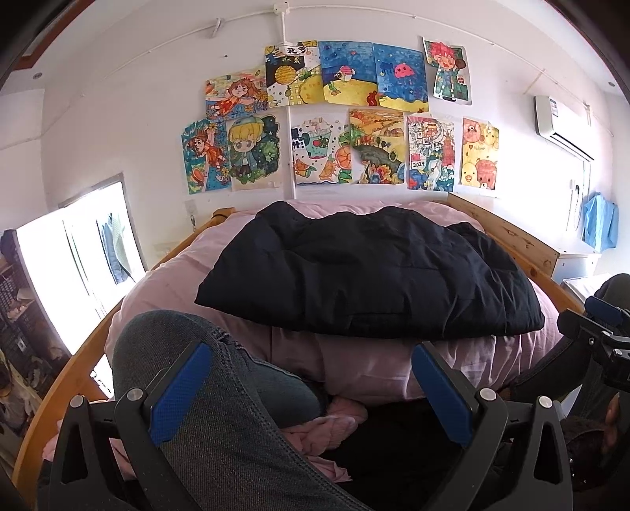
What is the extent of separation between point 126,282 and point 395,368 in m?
1.78

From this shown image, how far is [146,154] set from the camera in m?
0.98

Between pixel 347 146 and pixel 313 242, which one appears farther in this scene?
pixel 347 146

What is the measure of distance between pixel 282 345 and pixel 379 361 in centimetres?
13.8

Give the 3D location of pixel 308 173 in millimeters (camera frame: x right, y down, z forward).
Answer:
(-10, -458, 1056)

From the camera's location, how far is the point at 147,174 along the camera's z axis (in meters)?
1.04

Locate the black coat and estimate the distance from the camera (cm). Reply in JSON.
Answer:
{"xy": [365, 275], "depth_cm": 31.9}

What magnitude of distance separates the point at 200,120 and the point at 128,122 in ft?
1.59

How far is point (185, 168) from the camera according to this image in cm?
103.5

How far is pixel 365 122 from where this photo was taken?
3.045 feet

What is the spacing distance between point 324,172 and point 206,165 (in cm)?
57.1

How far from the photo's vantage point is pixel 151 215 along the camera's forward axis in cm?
115.6

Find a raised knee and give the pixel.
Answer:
(154,340)

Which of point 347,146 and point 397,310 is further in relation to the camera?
point 347,146

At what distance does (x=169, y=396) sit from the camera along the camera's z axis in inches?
2.92

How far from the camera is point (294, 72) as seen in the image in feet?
2.64

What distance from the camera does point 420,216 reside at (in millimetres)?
440

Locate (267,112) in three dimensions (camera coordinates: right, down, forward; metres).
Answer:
(-0.197, -0.722, 0.914)

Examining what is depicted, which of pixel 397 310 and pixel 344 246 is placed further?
pixel 344 246
